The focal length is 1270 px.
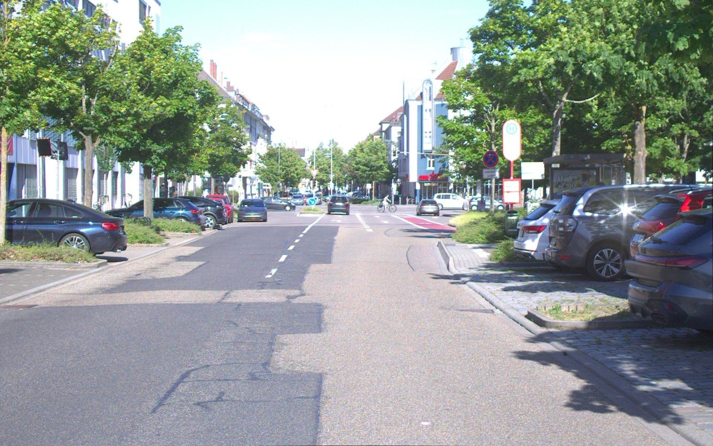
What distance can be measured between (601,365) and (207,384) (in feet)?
12.0

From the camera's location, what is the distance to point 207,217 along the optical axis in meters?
52.6

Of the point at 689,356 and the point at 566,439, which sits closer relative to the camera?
the point at 566,439

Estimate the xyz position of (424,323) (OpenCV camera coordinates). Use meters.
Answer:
(0.82, 1.22, 14.86)

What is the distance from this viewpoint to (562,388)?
1018cm

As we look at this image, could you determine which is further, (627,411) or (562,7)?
(562,7)

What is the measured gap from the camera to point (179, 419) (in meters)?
8.49

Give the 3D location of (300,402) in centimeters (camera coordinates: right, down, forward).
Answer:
(-39, 133, 926)

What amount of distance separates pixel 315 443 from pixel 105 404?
206 centimetres

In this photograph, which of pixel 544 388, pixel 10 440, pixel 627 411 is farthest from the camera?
pixel 544 388

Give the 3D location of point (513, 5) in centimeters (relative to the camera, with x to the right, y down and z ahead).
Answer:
(479, -635, 3828)

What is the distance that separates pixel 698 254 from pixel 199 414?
5611 millimetres

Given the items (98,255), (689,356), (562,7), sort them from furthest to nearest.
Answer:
(562,7), (98,255), (689,356)

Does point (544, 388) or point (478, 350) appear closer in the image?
point (544, 388)

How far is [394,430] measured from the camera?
8196 millimetres

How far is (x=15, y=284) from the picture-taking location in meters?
20.9

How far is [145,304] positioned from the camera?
670 inches

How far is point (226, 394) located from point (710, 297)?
4973 millimetres

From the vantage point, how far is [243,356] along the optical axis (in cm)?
1169

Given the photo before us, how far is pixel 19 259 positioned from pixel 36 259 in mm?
369

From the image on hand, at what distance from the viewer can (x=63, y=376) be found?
10405mm

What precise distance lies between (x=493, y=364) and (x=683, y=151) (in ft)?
132

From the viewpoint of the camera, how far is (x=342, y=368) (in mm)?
11000
